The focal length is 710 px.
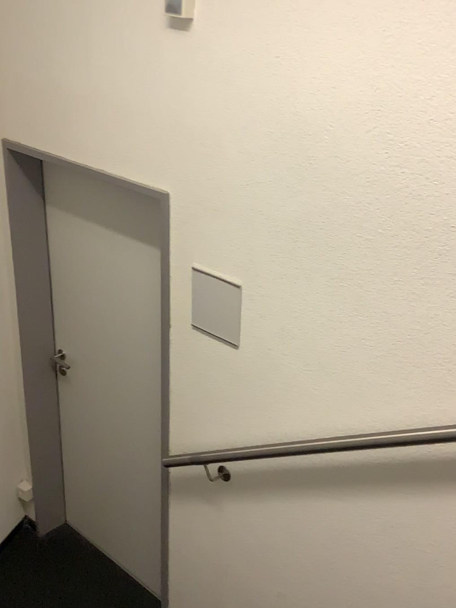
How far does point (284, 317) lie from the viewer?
6.93 feet

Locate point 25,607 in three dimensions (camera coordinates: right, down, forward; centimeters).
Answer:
(-91, 136, 329)

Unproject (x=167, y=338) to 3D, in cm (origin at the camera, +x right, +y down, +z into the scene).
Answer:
(-23, 13, 273)

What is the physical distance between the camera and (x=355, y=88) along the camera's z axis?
5.64 ft

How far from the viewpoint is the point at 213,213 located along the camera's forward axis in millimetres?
2180

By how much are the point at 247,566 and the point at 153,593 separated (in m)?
0.89

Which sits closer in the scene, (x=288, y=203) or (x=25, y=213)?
(x=288, y=203)

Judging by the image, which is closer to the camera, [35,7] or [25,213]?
[35,7]

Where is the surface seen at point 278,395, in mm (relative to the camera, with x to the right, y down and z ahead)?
(156, 282, 2230)

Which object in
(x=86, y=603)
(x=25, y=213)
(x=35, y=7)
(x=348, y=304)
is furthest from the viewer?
(x=86, y=603)

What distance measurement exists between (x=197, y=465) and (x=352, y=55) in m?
1.54

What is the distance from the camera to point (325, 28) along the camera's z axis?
5.65 feet

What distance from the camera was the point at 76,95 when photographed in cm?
247

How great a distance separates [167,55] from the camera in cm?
212

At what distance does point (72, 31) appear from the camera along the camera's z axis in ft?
7.80

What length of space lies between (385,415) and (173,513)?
119 cm

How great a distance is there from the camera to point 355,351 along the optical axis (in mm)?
1972

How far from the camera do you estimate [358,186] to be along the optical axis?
180 centimetres

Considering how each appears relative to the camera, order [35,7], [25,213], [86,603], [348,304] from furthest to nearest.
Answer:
1. [86,603]
2. [25,213]
3. [35,7]
4. [348,304]

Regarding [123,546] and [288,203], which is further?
[123,546]

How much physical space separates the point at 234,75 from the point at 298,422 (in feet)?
3.43

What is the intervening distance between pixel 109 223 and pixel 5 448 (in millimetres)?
1344

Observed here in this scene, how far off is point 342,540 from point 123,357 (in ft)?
3.97
